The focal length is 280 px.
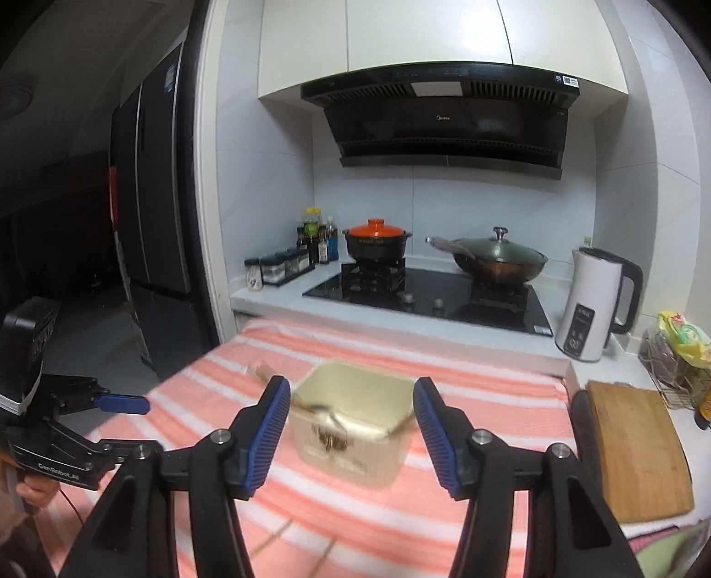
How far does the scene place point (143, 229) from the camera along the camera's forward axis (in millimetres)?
1015

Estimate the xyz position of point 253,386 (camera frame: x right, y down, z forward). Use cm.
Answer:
(-21.4, 20.4, 54.1)

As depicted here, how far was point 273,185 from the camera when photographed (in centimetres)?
103.0

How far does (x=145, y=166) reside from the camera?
881mm

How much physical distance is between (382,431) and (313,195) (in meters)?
1.131

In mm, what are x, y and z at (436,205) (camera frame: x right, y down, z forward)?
(328, -344, 1086)

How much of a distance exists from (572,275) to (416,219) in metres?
0.712

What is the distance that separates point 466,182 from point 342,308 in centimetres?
71.0

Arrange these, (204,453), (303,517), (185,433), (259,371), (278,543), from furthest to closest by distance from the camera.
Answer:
(259,371) > (185,433) > (303,517) > (278,543) > (204,453)

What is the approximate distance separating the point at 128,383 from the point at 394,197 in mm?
2181

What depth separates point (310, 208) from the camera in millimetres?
1212

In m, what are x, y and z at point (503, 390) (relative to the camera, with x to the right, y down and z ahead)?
(0.310, 0.206, 0.501)

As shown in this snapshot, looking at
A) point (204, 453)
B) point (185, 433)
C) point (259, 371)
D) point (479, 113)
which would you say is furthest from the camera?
point (479, 113)

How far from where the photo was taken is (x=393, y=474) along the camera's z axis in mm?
319

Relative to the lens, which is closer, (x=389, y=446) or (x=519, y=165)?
(x=389, y=446)

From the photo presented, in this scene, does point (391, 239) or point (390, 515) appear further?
point (391, 239)

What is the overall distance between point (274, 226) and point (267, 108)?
19.51 inches

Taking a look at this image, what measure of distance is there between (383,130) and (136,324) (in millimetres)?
1880

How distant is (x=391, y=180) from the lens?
44.49 inches

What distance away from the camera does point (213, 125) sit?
2.316 ft

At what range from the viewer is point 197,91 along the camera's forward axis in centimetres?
62.4

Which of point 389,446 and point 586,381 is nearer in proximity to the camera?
point 389,446

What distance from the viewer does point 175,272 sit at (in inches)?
37.28
